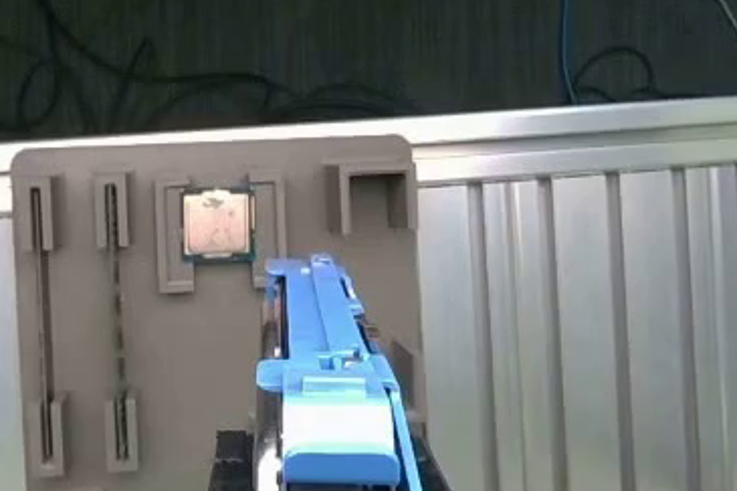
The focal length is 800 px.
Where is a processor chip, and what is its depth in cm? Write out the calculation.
Position in the image: (215, 217)
Endpoints: (182, 224), (253, 224)
Apparent size = 253 − 182 = 71 px
Actual size ≈ 3.6 cm
Distance from the camera = focal length × actual size ÷ apparent size = 800 × 3.6 ÷ 71 = 40.6 cm
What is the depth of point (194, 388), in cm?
41.2
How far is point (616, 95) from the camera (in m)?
1.316
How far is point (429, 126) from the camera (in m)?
0.434
